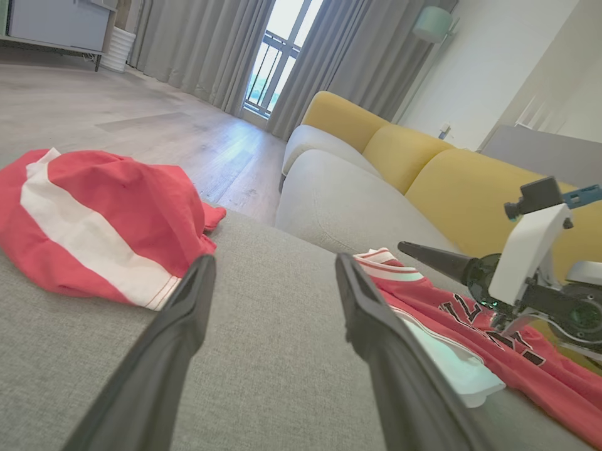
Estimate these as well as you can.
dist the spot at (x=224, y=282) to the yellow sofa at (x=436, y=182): 1.4 metres
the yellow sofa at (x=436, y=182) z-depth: 1.5 metres
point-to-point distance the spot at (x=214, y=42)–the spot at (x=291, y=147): 2.1 metres
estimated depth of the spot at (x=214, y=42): 3.3 metres
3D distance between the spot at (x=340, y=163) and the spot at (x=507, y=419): 1.2 metres
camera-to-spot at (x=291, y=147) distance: 2.1 metres
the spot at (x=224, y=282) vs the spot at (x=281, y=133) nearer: the spot at (x=224, y=282)
